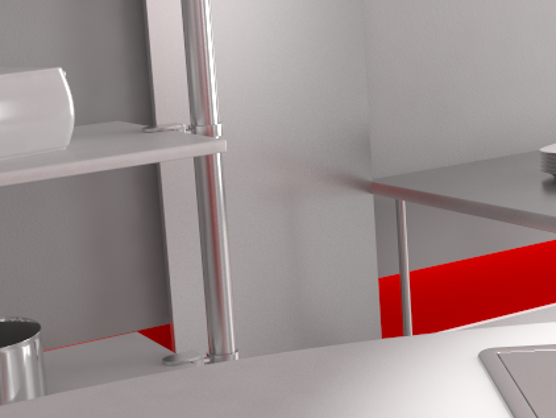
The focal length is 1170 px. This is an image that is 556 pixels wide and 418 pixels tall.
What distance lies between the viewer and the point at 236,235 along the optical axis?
288cm

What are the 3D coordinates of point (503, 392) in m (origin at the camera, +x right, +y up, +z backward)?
(0.18, -0.14, -0.95)

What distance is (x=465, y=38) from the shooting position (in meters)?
3.24

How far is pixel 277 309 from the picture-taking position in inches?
117

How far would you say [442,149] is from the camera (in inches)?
128

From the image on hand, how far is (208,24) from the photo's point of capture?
2457 mm

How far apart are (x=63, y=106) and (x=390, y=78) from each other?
3.79 ft

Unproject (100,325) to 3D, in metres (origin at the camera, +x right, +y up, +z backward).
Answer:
(-0.43, -0.28, -2.80)

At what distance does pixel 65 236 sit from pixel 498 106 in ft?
4.34

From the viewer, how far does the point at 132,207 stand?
2798 mm

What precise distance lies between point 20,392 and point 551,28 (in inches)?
76.1

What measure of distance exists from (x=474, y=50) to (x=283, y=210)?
76 centimetres

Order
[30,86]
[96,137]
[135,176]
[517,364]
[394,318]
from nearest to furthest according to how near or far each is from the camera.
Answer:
1. [517,364]
2. [30,86]
3. [96,137]
4. [135,176]
5. [394,318]

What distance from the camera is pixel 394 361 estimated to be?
105cm

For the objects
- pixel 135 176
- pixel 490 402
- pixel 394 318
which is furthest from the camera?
pixel 394 318

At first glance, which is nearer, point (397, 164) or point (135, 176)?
point (135, 176)

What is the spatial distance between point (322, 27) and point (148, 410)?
2.07 m

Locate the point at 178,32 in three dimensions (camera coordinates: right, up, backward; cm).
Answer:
(-23, 41, -272)

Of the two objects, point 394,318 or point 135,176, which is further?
point 394,318

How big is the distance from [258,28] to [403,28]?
489 millimetres

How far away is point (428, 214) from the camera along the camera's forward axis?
3.26m

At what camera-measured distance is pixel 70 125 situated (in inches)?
88.8

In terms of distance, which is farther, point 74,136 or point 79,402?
point 74,136
